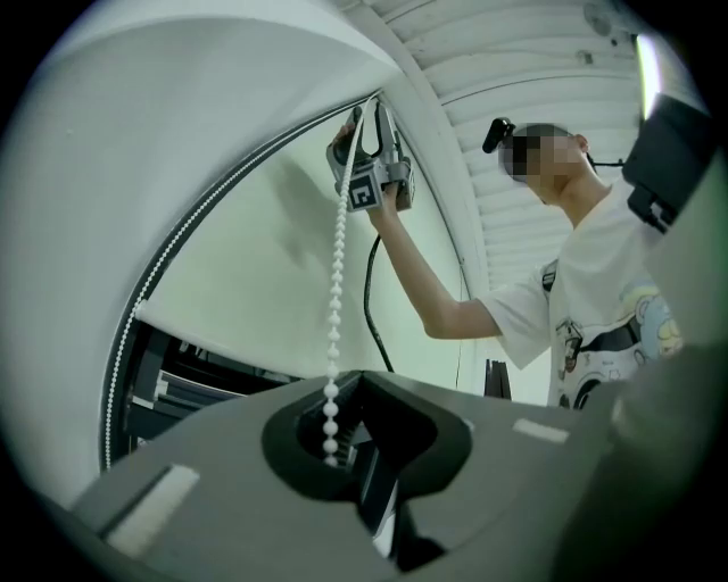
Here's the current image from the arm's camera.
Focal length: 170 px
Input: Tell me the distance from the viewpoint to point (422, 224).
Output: Approximately 81 cm.
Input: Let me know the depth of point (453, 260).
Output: The depth is 137 cm.
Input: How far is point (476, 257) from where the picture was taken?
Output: Point (476, 257) sits about 164 cm away.
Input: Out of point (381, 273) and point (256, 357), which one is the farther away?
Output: That would be point (381, 273).
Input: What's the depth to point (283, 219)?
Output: Maybe 24 cm.
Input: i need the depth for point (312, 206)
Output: Roughly 29 cm.
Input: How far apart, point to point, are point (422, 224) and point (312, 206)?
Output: My estimate is 68 cm.
